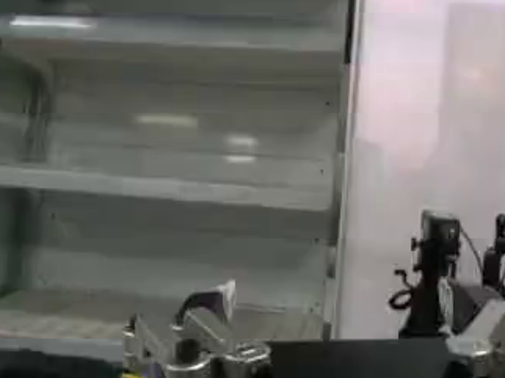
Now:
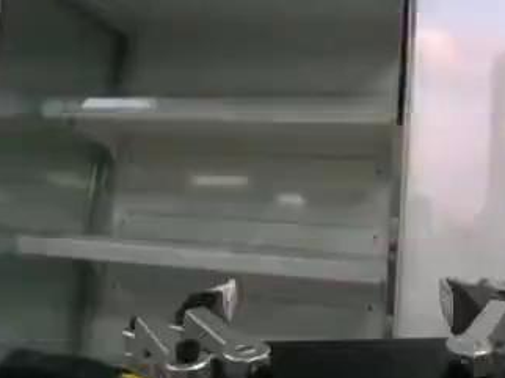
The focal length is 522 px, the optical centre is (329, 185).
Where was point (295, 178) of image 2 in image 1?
[242, 108]
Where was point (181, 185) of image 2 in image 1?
[122, 113]
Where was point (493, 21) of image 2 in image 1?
out of view
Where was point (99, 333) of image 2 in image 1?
[41, 265]
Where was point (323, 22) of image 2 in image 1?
out of view
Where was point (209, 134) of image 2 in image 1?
[151, 59]
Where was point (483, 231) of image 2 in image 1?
[428, 166]
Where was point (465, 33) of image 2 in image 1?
out of view
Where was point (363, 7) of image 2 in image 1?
out of view
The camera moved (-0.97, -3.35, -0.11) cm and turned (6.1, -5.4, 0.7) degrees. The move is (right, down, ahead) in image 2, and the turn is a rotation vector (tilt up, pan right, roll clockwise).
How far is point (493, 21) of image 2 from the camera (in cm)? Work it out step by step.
Same point in image 1: out of view, so can't triangulate
Depth by eye ≈ 166.8 cm
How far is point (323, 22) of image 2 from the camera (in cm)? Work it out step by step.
Same point in image 1: out of view, so can't triangulate
Depth by eye ≈ 155.5 cm
